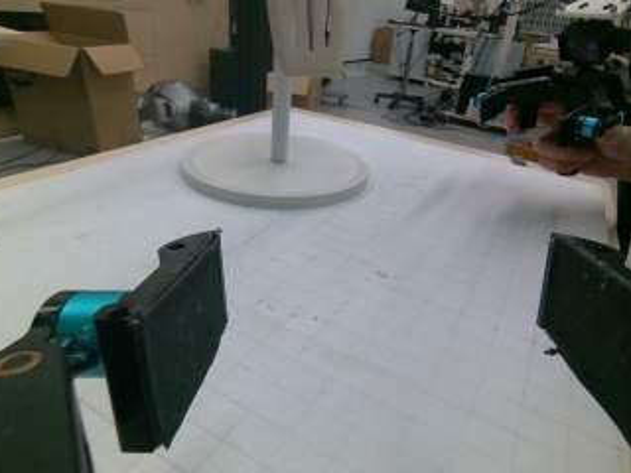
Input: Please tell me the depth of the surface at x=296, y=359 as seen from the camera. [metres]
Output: 0.242 metres
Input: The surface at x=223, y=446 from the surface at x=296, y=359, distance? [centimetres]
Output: 6.2 centimetres
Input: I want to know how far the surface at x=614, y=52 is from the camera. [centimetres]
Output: 35.6 centimetres
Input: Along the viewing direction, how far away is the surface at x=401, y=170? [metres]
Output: 0.528 metres
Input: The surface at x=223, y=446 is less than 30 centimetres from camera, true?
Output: Yes
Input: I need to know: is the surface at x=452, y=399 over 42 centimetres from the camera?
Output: No
